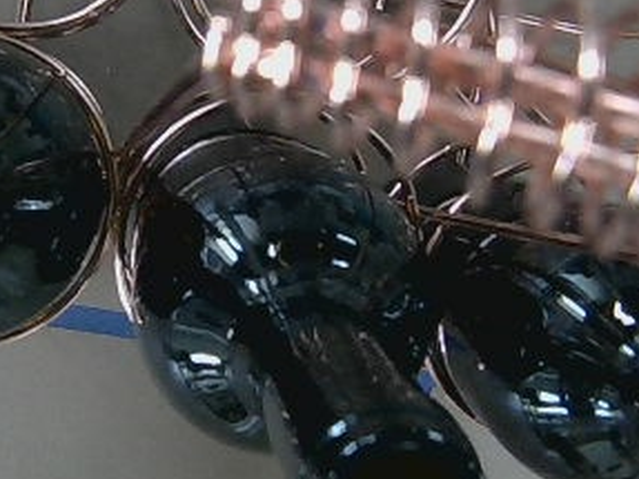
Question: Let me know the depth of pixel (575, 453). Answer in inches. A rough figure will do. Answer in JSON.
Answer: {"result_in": 10}

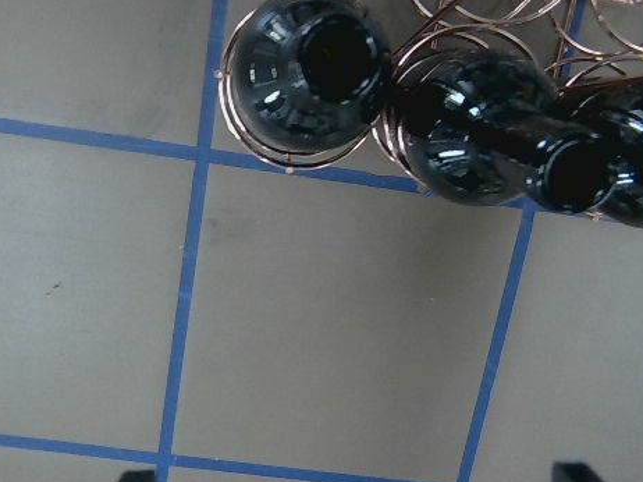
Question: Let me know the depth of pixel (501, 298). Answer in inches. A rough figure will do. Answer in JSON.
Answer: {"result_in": 19}

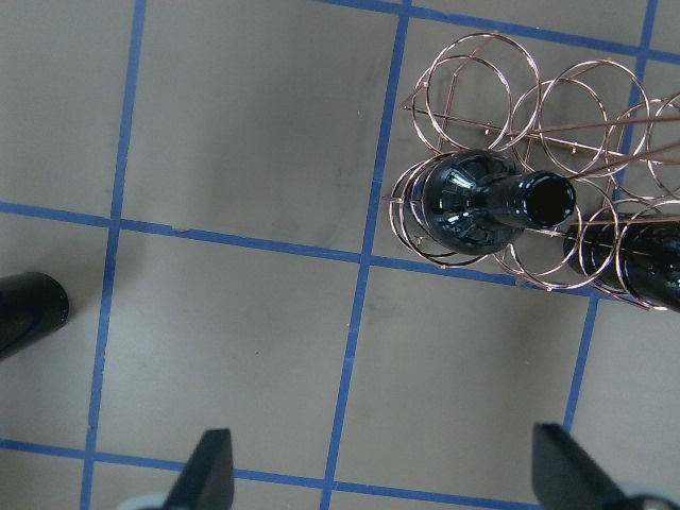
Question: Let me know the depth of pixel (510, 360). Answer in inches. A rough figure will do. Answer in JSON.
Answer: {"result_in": 20}

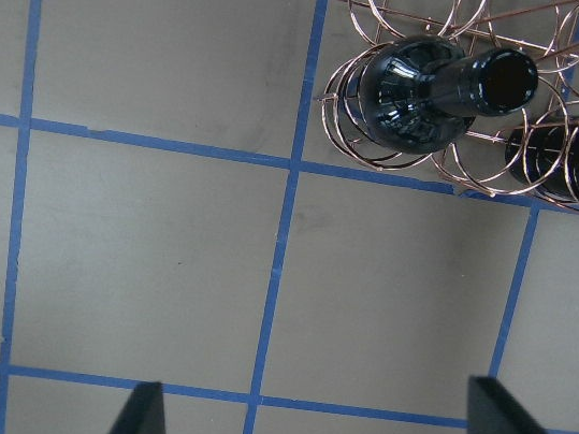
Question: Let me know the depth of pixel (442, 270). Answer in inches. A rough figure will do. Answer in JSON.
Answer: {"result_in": 19}

